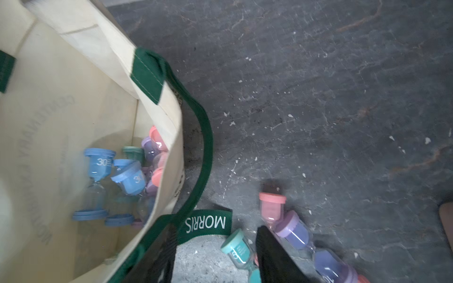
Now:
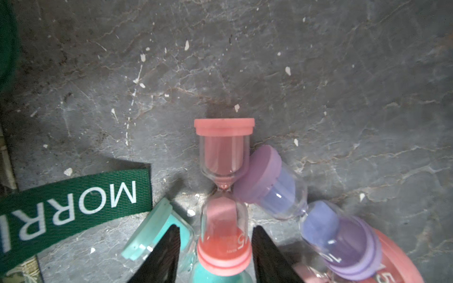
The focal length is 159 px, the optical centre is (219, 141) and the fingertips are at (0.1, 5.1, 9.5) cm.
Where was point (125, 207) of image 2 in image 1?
[219, 229]
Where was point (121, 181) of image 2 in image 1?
[220, 215]
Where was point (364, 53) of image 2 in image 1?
[344, 171]
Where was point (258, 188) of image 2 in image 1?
[287, 230]
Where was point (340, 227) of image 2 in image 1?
[336, 265]
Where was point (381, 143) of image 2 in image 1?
[363, 221]
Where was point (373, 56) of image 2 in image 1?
[350, 173]
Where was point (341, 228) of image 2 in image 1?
[336, 266]
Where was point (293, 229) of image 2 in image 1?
[311, 267]
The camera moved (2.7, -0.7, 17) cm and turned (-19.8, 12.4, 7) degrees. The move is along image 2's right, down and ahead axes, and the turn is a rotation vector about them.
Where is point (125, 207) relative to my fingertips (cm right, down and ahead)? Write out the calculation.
Match in image 1: (219, 229)
Lens distortion: small
With the camera's turn undone = (219, 229) rotated by (19.8, -12.4, -7) degrees = (192, 169)
Parallax in x = 192 - 125 = 67 px
Pixels from centre = 192 - 219 = -27 px
Depth = (focal length * move right - pixels from centre * move ahead) / parallax = (159 * 2.7 - (-27) * 17) / 67 = (429.3 - (-459)) / 67 = 888.3 / 67 = 13.3 cm
Right of the camera ≈ -7.9 cm
Down from the camera ≈ 5.2 cm
From the fingertips = (right, down, depth) - fingertips = (-7.9, 5.2, 13.3) - (0.1, 5.1, 9.5) = (-8.0, 0.1, 3.8) cm
Between the fingers? no
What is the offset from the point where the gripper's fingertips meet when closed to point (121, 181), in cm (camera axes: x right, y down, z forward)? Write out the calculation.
Match in image 1: (220, 215)
Lens distortion: small
With the camera's turn undone = (220, 215) rotated by (19.8, -12.4, -7) degrees = (192, 157)
Parallax in x = 192 - 121 = 71 px
Pixels from centre = 192 - 219 = -27 px
Depth = (focal length * move right - pixels from centre * move ahead) / parallax = (159 * 2.7 - (-27) * 17) / 71 = (429.3 - (-459)) / 71 = 888.3 / 71 = 12.5 cm
Right of the camera ≈ -7.7 cm
Down from the camera ≈ 2.9 cm
From the fingertips = (right, down, depth) - fingertips = (-7.7, 2.9, 12.5) - (0.1, 5.1, 9.5) = (-7.8, -2.2, 3.0) cm
Between the fingers? no
